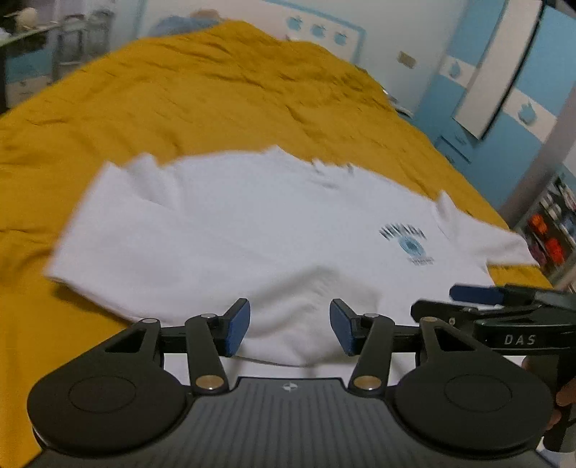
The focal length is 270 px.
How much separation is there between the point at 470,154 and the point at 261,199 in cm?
184.8

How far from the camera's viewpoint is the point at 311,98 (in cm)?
86.9

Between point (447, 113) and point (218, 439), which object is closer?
point (218, 439)

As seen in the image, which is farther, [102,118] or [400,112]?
[400,112]

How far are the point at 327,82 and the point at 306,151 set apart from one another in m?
0.806

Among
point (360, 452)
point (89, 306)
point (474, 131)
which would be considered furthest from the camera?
point (474, 131)

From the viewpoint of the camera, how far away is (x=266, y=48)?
1117 millimetres

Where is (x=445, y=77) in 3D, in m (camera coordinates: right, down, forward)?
(1.305, -1.351, 1.635)

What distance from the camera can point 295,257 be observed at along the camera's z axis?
0.314 m

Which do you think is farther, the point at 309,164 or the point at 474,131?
the point at 474,131

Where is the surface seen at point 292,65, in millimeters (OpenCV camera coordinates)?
(20, -876, 1136)

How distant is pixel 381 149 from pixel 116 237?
65.6cm

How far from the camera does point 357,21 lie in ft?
4.612

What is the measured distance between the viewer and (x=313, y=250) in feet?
1.084

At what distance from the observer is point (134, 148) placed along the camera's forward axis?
368 millimetres

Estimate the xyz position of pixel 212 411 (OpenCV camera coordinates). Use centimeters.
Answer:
(-1.7, 3.9, 5.0)

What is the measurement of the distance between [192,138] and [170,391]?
0.480m

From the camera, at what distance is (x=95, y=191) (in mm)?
253

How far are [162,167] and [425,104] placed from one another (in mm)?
2350

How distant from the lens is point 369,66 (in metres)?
1.695

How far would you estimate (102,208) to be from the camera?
24.0 cm

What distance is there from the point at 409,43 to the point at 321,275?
7.427 feet

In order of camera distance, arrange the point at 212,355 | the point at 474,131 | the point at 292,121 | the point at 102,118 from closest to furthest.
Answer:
the point at 212,355, the point at 102,118, the point at 292,121, the point at 474,131
